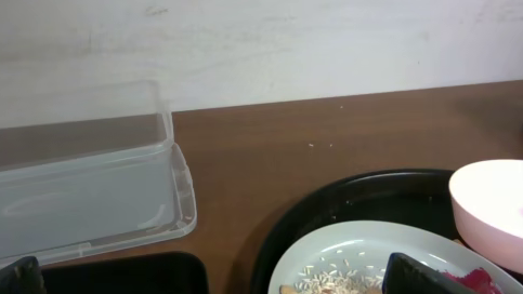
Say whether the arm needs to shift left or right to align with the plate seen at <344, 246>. right
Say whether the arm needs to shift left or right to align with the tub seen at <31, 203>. left
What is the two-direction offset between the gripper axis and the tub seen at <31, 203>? left: 16.0 cm, down: 10.4 cm
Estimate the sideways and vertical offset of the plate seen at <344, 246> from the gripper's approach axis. right: 11.0 cm, down: 13.1 cm
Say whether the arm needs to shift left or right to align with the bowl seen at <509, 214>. right
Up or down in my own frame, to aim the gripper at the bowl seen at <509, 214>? down
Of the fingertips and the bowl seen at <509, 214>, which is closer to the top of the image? the bowl seen at <509, 214>
